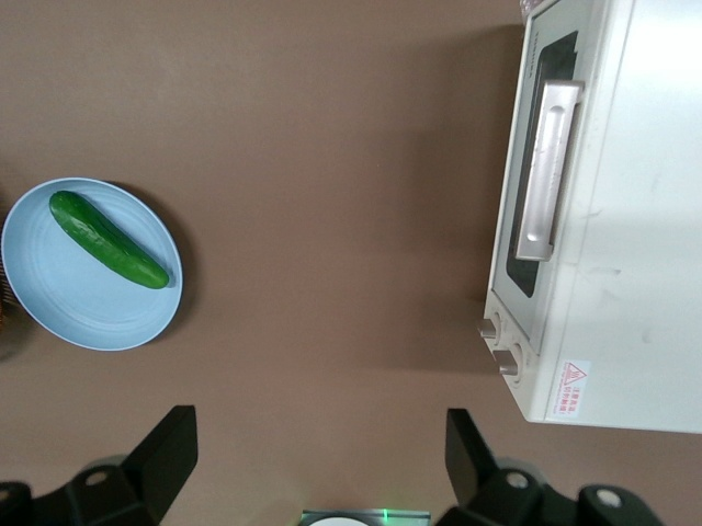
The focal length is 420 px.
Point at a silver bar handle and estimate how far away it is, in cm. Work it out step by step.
Pixel: (559, 99)
Endpoints: (530, 260), (564, 81)
Span in pixels = sqrt((564 - 530)^2 + (260 - 81)^2) = 182 px
Actual span: about 13.3 cm
Distance = focal length * actual span / span in pixels = 420 * 13.3 / 182 = 30.7 cm
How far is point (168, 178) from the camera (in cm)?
51.5
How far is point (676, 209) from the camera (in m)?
0.302
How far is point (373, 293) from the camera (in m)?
0.555
